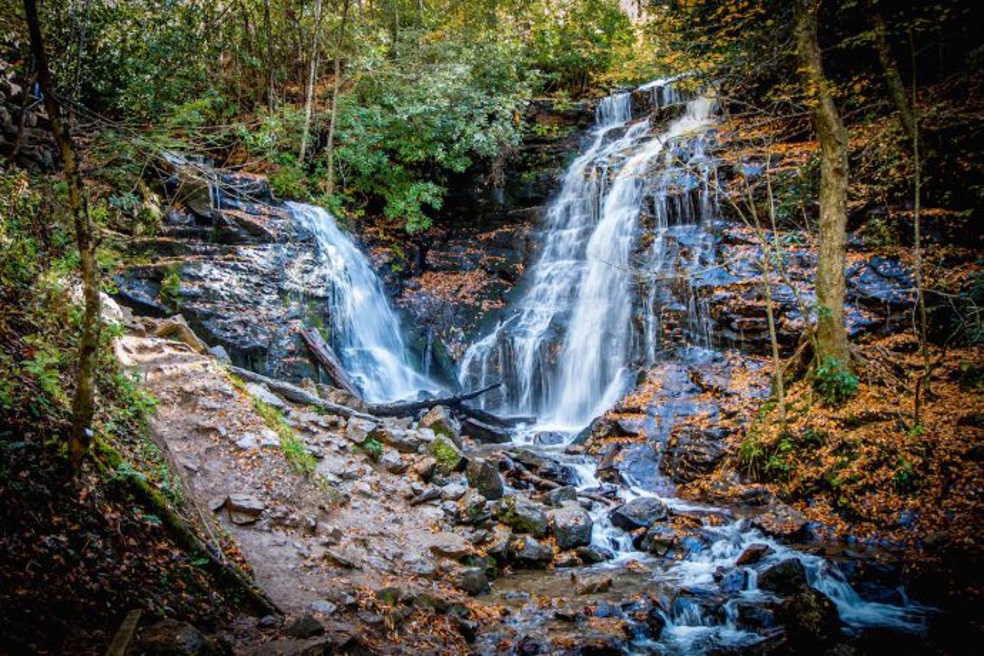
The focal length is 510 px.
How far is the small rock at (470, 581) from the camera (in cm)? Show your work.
Edge pixels: (454, 582), (489, 582)
True size ≈ 34.1 cm
Size in pixels = 489 - 454 = 35 px
Depth = focal length × true size / size in pixels = 510 × 34.1 / 35 = 496.9 cm
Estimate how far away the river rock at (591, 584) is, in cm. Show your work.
Edge pixels: (575, 587), (612, 582)
True size ≈ 38.3 cm
Size in pixels = √((612 - 575)² + (587 - 582)²) = 37 px
Depth = focal length × true size / size in pixels = 510 × 38.3 / 37 = 527.9 cm
